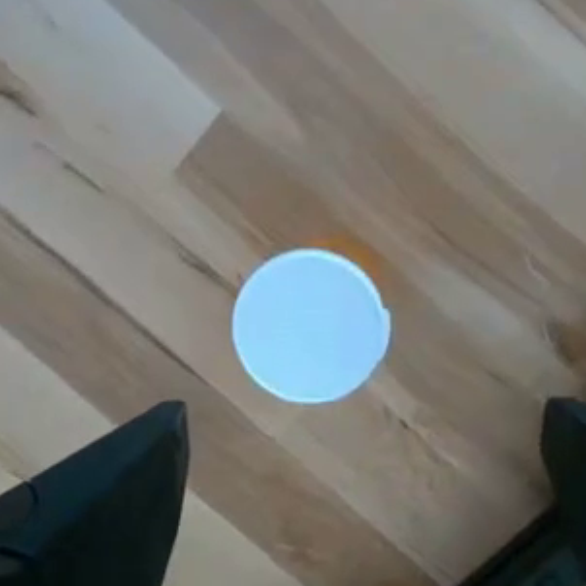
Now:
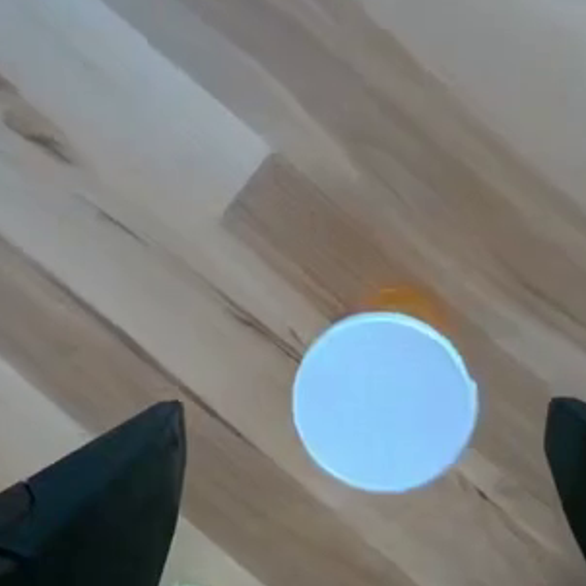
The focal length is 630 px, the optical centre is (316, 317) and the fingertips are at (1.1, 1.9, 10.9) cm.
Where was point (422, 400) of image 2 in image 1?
[342, 325]
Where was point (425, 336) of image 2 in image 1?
[345, 269]
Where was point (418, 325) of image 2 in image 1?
[338, 259]
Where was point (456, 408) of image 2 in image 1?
[370, 334]
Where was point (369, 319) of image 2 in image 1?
[296, 255]
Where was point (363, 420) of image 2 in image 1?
[294, 342]
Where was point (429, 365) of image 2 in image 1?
[349, 297]
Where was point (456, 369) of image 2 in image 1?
[371, 298]
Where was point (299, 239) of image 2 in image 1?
[245, 192]
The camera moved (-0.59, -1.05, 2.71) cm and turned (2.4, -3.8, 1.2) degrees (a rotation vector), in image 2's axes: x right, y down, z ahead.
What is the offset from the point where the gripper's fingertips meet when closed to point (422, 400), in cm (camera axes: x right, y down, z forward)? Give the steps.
In image 1: (342, 325)
Lens distortion: small
With the camera's turn undone = (342, 325) rotated by (-2.4, 3.8, -1.2) degrees = (385, 351)
Parallax in y = 351 - 400 = -49 px
Pixels from centre = 351 - 317 = 34 px
Depth = (focal length * move down - pixels from centre * move ahead) / parallax = (630 * (-1.05) - 34 * 2.71) / (-49) = (-661.5 - 92.14) / (-49) = -753.64 / (-49) = 15.4 cm
Right of the camera = (x - centre x) * depth / focal length = (422 - 316) * 15.4 / 630 = 2.6 cm
Down from the camera = (y - centre y) * depth / focal length = (400 - 317) * 15.4 / 630 = 2.0 cm
From the fingertips = (right, down, depth) - fingertips = (2.6, 2.0, 15.4) - (1.1, 1.9, 10.9) = (1.5, 0.1, 4.5) cm
Between the fingers? no
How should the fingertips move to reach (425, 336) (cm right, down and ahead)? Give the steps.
In image 1: (345, 269)
Lens distortion: small
With the camera's turn undone = (345, 269) rotated by (-2.4, 3.8, -1.2) degrees = (386, 294)
Parallax in y = 294 - 336 = -42 px
Pixels from centre = 294 - 317 = -23 px
Depth = (focal length * move down - pixels from centre * move ahead) / parallax = (630 * (-1.05) - (-23) * 2.71) / (-42) = (-661.5 - (-62.33)) / (-42) = -599.17 / (-42) = 14.3 cm
Right of the camera = (x - centre x) * depth / focal length = (425 - 316) * 14.3 / 630 = 2.5 cm
Down from the camera = (y - centre y) * depth / focal length = (336 - 317) * 14.3 / 630 = 0.4 cm
From the fingertips = (right, down, depth) - fingertips = (2.5, 0.4, 14.3) - (1.1, 1.9, 10.9) = (1.4, -1.5, 3.4) cm
Between the fingers? no
